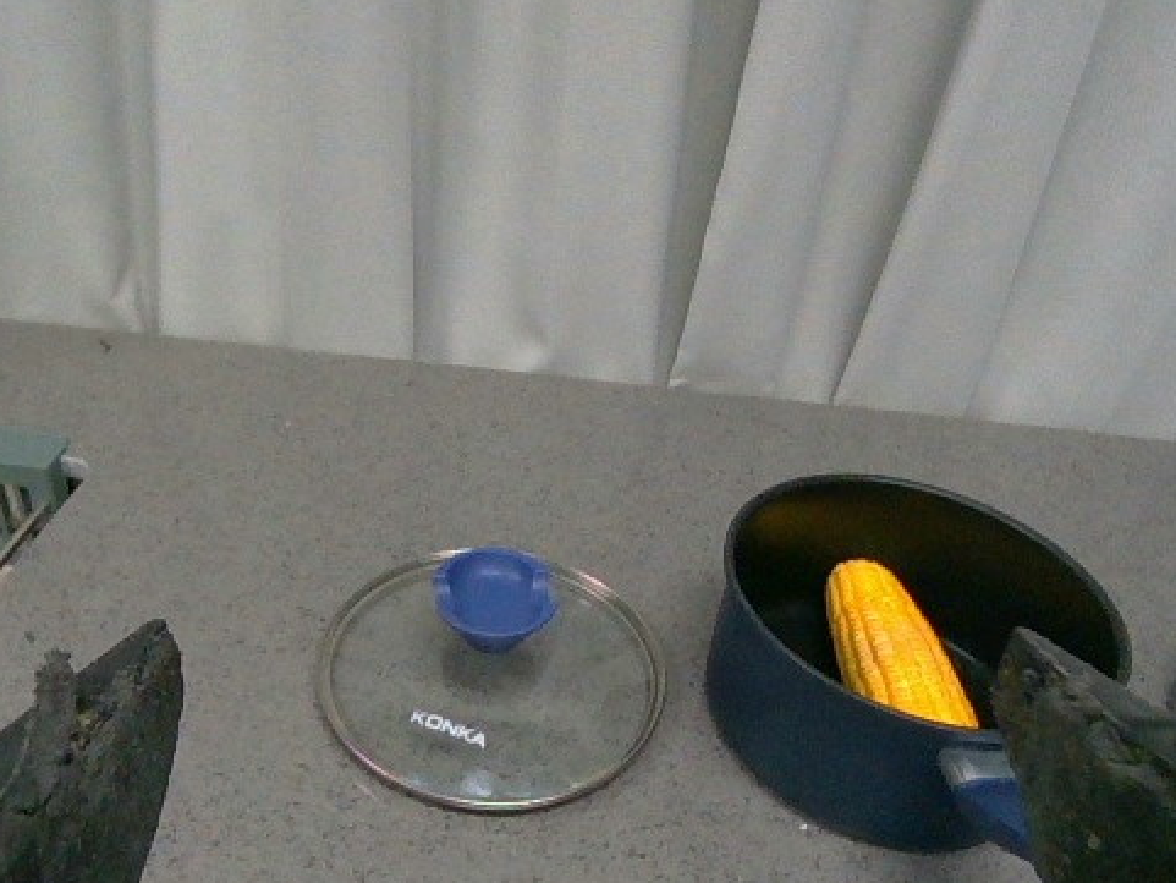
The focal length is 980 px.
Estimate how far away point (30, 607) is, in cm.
50.8
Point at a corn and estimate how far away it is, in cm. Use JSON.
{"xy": [896, 661], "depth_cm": 41.8}
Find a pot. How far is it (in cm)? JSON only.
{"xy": [886, 776], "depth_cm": 38.1}
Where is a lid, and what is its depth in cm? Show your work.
Position in the image: (487, 678)
Opposite edges: (331, 628), (648, 734)
Apparent size = √((648 - 331)² + (734 - 628)²) = 334 px
Real size ≈ 16.6 cm
Distance = focal length × real size / apparent size = 980 × 16.6 / 334 = 48.7 cm
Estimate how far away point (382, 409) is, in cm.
69.4
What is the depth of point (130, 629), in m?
0.497
